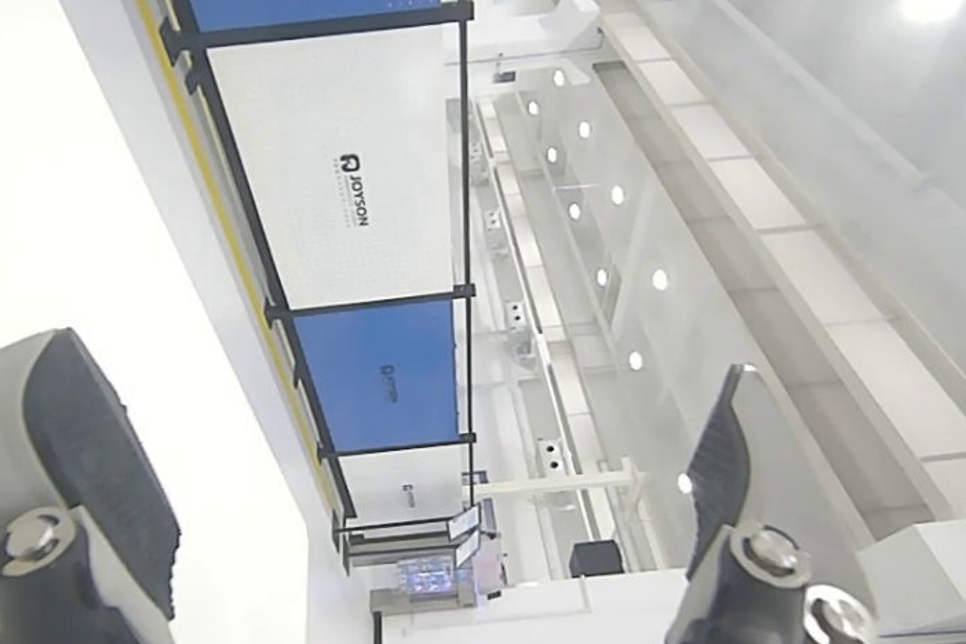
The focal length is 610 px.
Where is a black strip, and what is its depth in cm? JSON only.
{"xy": [443, 14], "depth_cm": 213.1}
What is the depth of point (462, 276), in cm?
287.8
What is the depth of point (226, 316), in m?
2.481
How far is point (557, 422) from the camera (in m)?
7.135
